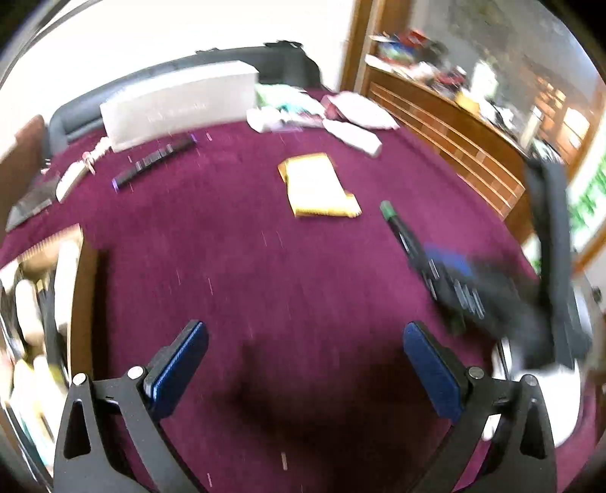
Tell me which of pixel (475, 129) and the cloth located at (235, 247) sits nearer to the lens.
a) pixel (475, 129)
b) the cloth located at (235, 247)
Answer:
b
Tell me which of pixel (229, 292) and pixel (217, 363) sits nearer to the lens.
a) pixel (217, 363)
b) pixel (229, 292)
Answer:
a
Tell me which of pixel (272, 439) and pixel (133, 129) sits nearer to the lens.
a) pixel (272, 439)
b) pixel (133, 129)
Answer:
a
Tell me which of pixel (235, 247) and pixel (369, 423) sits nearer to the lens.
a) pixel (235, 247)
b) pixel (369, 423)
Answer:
b
